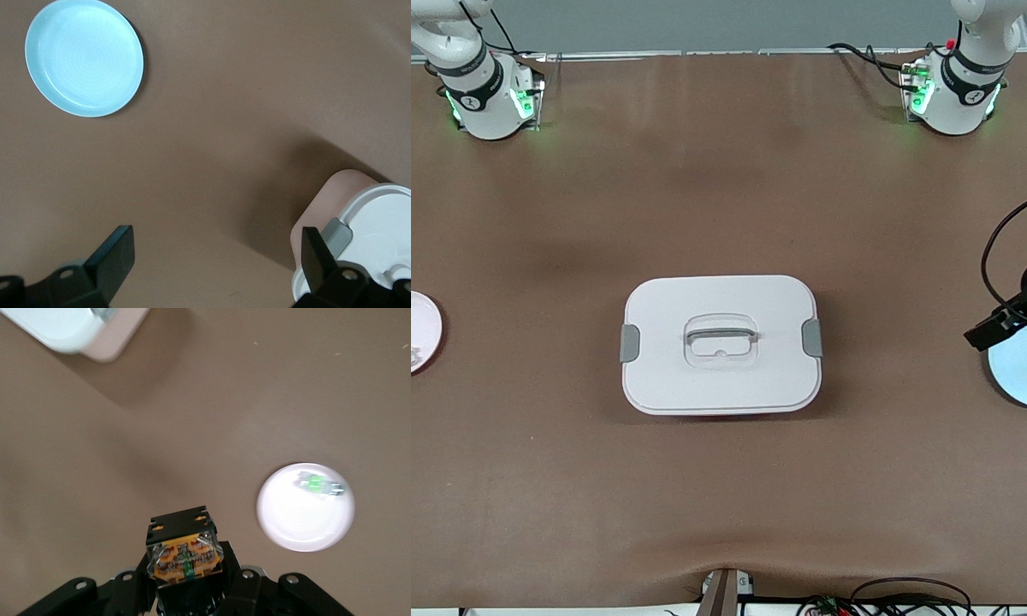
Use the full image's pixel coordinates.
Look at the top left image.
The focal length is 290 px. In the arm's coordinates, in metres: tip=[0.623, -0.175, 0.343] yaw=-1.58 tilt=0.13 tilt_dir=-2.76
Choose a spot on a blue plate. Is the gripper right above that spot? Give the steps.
Blue plate: pixel (84, 55)
Where the gripper would land: (220, 130)
Offset right in the image: about -0.218 m
Offset up in the image: about 0.132 m
Image right, in the arm's axes = (cos(yaw), sin(yaw)) = (cos(-1.58), sin(-1.58)) = (-0.009, -1.000)
Image up, in the arm's axes = (-sin(yaw), cos(yaw)) = (1.000, -0.009)
Move = offset right * image right + offset up * image up = -0.218 * (-0.009, -1.000) + 0.132 * (1.000, -0.009) = (0.134, 0.217) m
New position = tip + move = (0.623, -0.175) + (0.134, 0.217) = (0.757, 0.042) m
Length of the move = sqrt(0.134^2 + 0.217^2) = 0.255 m
Lined up (within 0.02 m)? 0.255 >= 0.02, so no
